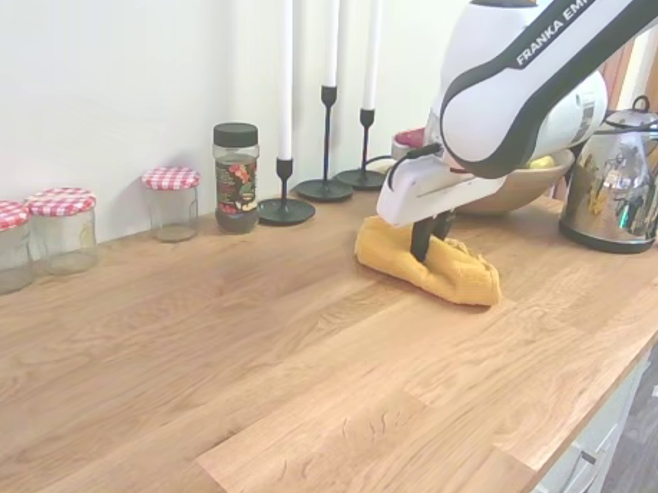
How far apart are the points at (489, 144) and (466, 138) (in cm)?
2.1
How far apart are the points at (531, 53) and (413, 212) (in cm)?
25.6
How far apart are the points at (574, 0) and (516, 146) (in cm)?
11.5
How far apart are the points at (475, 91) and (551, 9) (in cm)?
8.3
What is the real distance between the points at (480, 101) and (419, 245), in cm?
30.0
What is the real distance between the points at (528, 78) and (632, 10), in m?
0.082
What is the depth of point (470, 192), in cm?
71.1
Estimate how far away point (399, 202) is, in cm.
63.1
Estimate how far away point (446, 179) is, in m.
0.665
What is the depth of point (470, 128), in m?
0.480
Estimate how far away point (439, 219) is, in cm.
72.4
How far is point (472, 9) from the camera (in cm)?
54.7
